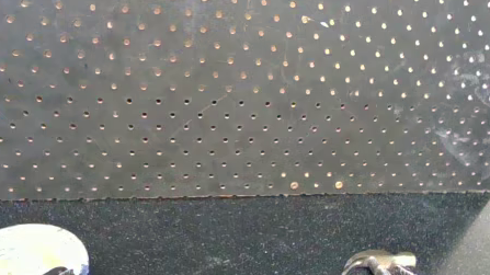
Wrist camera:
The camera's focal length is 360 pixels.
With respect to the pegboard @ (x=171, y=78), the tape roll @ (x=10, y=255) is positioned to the left in the frame.
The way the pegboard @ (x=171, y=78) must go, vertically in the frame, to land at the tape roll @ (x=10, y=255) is down.
